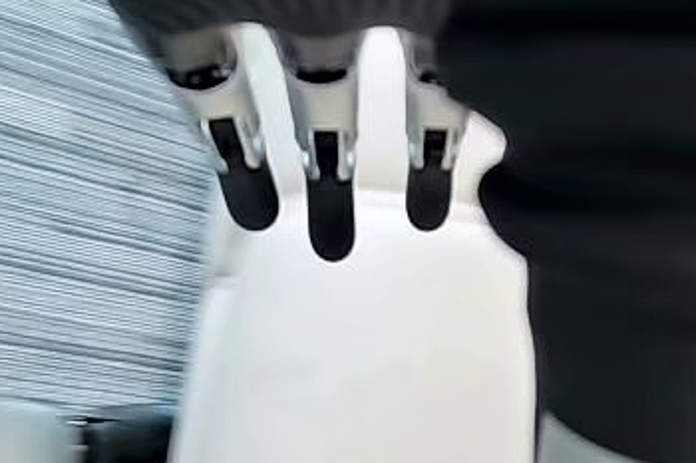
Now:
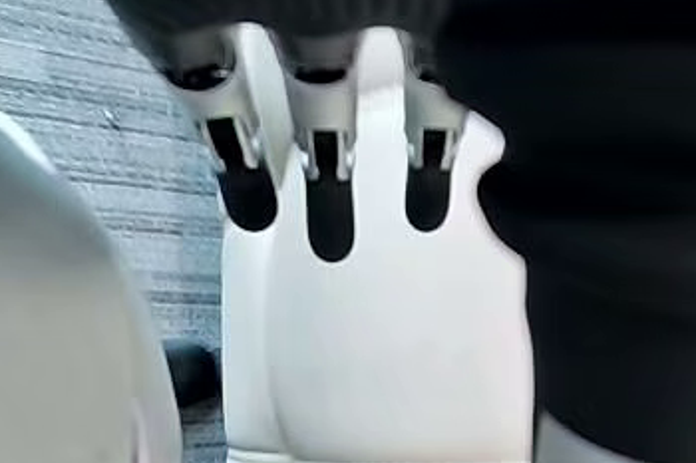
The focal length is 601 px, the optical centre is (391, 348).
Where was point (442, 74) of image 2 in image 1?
on the gripper
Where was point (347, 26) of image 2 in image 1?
on the gripper
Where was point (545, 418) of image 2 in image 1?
on the gripper
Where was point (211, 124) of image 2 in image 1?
on the gripper
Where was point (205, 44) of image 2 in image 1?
on the gripper
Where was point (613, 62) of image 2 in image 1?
on the gripper
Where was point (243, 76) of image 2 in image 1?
on the gripper
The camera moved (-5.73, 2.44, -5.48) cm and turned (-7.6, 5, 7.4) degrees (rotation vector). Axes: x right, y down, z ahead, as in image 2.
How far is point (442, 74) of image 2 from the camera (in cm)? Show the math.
In image 1: it moves with the camera, so can't triangulate
Estimated depth: about 6.4 cm
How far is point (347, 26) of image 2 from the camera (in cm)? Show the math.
In image 1: it moves with the camera, so can't triangulate
Estimated depth: about 7.0 cm
